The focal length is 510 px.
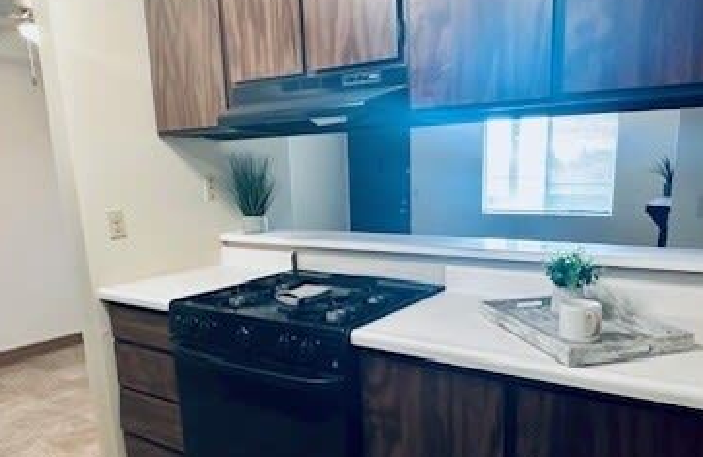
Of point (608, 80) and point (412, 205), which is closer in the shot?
point (608, 80)

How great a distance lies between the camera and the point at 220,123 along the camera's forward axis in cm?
211

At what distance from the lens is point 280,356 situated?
152 cm

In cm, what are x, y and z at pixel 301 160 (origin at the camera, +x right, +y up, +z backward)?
(-37, 53, -430)

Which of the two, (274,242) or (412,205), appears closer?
(274,242)

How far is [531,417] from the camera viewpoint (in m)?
1.10

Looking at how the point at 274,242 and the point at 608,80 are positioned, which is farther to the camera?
the point at 274,242

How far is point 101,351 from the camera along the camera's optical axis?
2.23 metres

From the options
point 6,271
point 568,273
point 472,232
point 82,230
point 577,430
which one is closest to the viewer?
point 577,430

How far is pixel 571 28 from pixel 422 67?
0.45 meters

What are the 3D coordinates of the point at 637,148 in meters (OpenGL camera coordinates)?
(2.60, 0.71, -4.38)

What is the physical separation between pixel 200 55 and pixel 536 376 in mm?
1812

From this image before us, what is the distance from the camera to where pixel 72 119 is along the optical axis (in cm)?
213

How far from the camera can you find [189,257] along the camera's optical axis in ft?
8.25

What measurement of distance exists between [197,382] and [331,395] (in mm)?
610

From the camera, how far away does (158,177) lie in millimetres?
2415

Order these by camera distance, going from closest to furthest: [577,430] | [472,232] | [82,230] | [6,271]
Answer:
[577,430] < [82,230] < [6,271] < [472,232]

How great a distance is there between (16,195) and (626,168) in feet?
16.2

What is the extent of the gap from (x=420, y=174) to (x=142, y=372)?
3.92m

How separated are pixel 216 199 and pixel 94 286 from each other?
0.70 metres

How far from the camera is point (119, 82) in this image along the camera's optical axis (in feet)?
7.49

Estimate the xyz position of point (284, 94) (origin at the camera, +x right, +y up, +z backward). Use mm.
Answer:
(-224, 471, -1946)

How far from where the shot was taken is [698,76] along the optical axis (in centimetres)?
118
